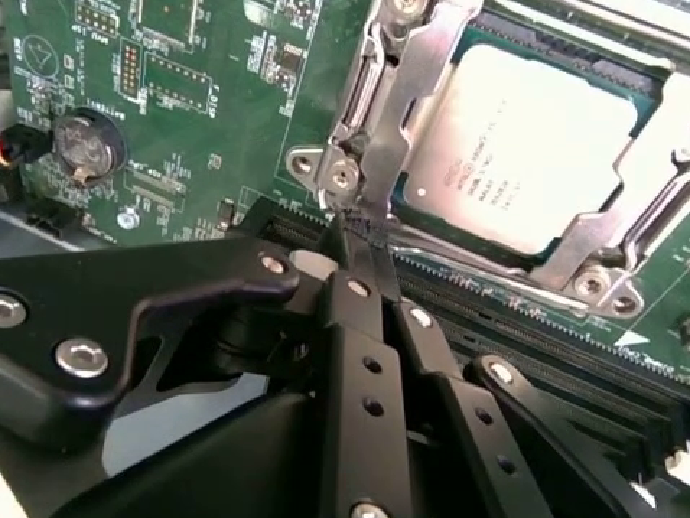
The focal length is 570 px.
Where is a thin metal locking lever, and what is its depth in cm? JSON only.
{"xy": [324, 198], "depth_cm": 16.5}
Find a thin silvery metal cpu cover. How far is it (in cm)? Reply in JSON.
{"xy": [416, 58], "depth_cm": 12.5}
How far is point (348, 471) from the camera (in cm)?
7.0
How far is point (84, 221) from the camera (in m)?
0.20
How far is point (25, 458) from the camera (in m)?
0.07
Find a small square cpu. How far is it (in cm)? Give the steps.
Pixel: (529, 155)
Edge pixels: (434, 114), (611, 194)
Size in the image = √((611 - 434)² + (194 - 114)²) = 194 px
Actual size ≈ 4.4 cm
Depth = focal length · actual size / size in the image = 570 · 4.4 / 194 = 12.9 cm
